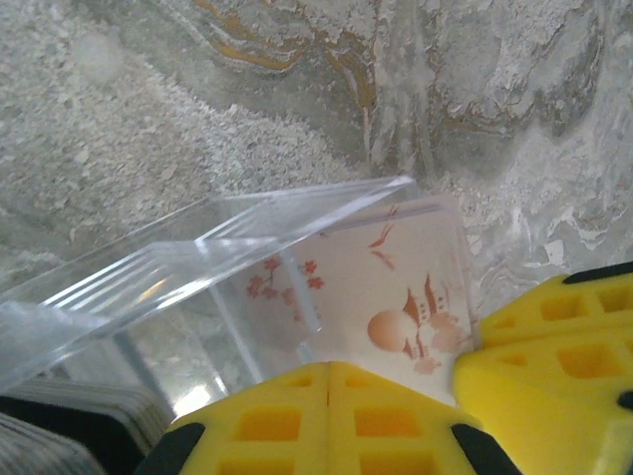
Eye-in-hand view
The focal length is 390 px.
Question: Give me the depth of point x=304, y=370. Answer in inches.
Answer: The camera is 3.3 inches from point x=304, y=370.

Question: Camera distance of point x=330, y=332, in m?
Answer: It's roughly 0.101 metres from the lens.

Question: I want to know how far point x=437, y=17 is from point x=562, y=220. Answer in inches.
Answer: Around 7.5 inches.

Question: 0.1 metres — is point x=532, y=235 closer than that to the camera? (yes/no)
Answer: no

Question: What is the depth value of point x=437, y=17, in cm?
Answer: 18.1 centimetres.

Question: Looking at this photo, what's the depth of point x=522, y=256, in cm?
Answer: That's 25.9 centimetres.

